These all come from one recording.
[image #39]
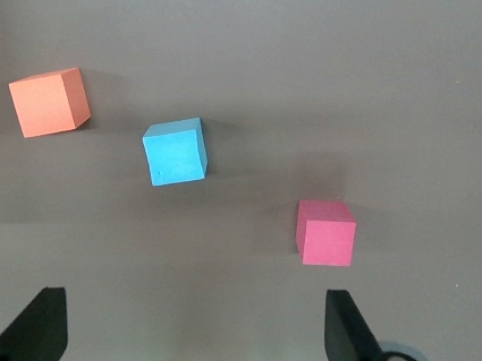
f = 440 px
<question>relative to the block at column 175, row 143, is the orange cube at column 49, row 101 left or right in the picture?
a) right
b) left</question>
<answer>b</answer>
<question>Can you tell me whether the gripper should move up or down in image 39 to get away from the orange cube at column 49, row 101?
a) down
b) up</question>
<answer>a</answer>
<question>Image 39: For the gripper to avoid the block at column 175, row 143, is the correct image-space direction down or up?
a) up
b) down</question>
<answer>b</answer>
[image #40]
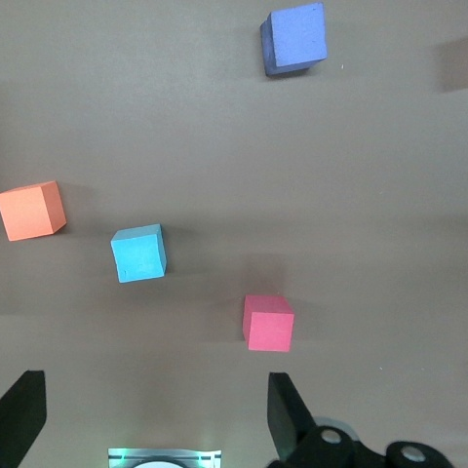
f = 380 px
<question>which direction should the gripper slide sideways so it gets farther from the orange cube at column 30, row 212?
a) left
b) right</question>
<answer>b</answer>
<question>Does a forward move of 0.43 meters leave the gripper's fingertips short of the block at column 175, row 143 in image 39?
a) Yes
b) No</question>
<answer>b</answer>
